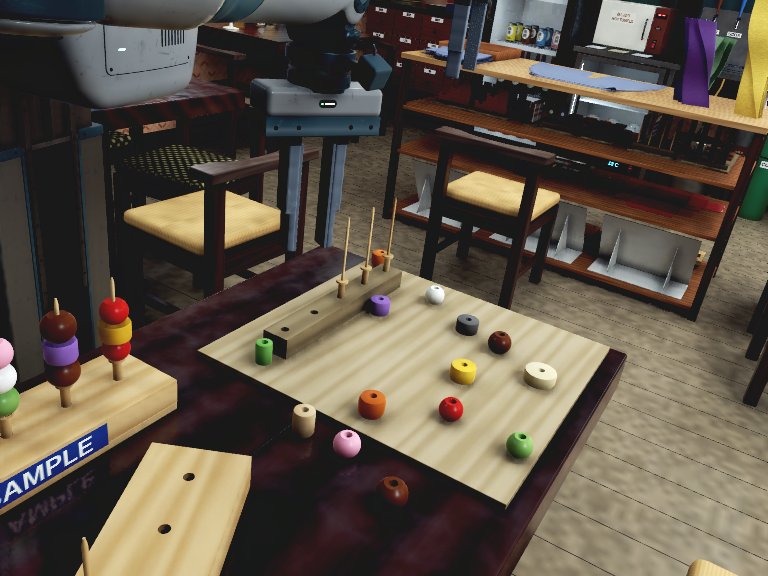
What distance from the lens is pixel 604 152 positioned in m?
2.916

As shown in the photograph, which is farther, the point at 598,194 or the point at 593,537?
the point at 598,194

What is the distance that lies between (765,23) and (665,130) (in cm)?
53.4

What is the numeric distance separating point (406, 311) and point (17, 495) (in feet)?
1.934

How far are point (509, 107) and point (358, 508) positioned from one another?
117.47 inches

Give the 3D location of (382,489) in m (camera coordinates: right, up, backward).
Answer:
(-0.002, -0.201, -0.677)

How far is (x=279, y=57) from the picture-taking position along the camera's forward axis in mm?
4268

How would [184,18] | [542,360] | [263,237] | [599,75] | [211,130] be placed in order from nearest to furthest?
1. [184,18]
2. [542,360]
3. [263,237]
4. [599,75]
5. [211,130]

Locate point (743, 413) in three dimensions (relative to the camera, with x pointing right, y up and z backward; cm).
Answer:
(122.7, -42.8, -231.6)

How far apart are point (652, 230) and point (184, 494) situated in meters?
2.751

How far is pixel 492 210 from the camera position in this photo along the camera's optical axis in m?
2.702

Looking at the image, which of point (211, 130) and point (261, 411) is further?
point (211, 130)

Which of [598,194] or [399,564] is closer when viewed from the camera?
[399,564]

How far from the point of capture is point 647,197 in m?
3.162

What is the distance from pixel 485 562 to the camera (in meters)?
0.642

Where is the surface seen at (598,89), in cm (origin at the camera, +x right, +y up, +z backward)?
(91.6, 84.8, -289.9)

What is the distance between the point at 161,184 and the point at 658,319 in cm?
209.7

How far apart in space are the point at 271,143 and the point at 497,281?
1890mm

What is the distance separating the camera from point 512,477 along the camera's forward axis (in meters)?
0.742

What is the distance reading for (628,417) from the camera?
2.210 m

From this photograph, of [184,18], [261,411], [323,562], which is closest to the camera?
[184,18]

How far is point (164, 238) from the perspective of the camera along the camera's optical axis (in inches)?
81.53

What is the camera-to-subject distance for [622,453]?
2.036 metres
